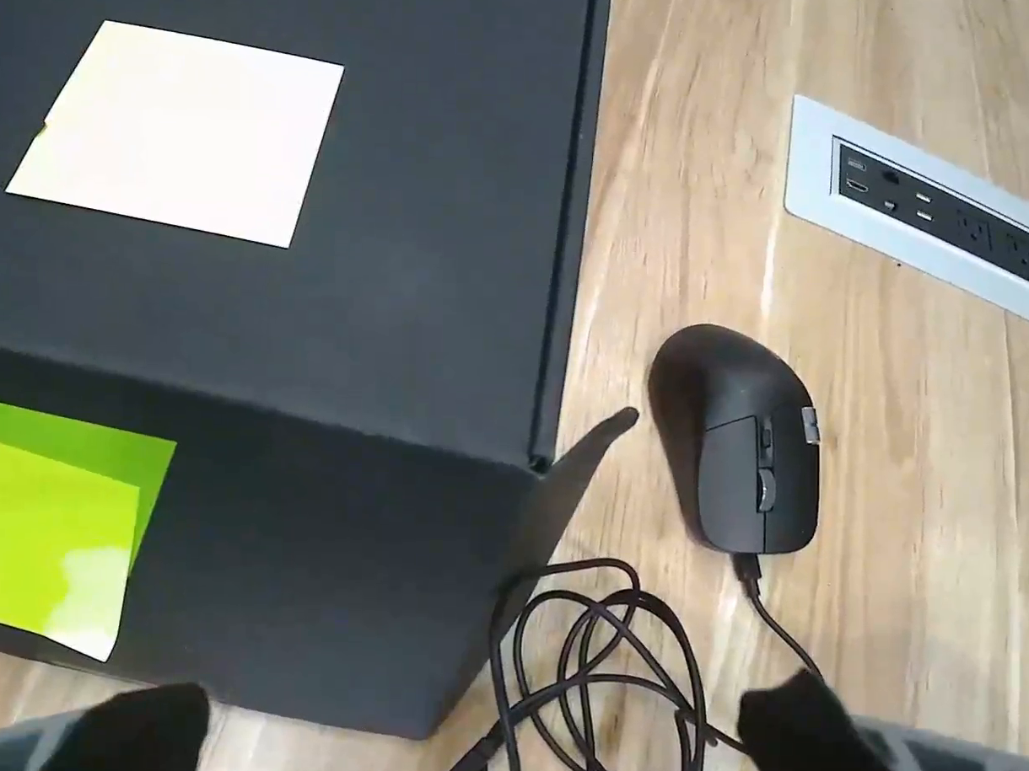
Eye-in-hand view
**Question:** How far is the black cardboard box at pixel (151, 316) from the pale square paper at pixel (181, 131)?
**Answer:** 2.5 inches

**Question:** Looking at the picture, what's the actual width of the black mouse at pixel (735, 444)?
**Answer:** 2.7 inches

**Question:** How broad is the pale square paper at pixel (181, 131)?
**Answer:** 3.0 inches

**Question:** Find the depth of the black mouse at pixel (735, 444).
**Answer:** 14.3 inches

